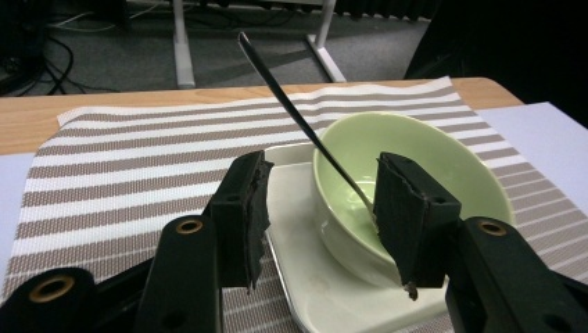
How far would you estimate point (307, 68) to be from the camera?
1536 mm

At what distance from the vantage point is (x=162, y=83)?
1.276 metres

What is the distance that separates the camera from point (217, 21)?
169.5 centimetres

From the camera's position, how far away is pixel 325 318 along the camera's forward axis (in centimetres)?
18.0

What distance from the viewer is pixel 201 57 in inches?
56.33

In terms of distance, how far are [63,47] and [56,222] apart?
5.002 feet

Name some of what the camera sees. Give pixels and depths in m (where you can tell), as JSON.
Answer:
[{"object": "bowl", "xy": [431, 158], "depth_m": 0.220}, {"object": "spoon", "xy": [298, 113]}]

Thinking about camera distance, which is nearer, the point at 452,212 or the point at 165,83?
the point at 452,212

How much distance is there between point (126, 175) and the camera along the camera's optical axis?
22.1cm

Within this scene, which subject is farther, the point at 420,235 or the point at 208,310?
the point at 420,235

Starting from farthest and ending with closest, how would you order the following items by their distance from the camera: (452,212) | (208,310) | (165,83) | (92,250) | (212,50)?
1. (212,50)
2. (165,83)
3. (92,250)
4. (452,212)
5. (208,310)

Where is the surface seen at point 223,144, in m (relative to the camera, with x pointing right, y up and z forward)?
(-0.061, 0.019, 0.260)

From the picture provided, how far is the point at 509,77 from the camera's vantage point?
109.7cm

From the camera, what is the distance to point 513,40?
1066 mm

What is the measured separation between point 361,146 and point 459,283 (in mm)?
156

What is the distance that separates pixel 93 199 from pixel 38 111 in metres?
0.138

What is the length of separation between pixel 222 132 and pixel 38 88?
1.274 meters

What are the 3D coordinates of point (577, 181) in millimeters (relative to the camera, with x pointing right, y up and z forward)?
(305, -15, 322)
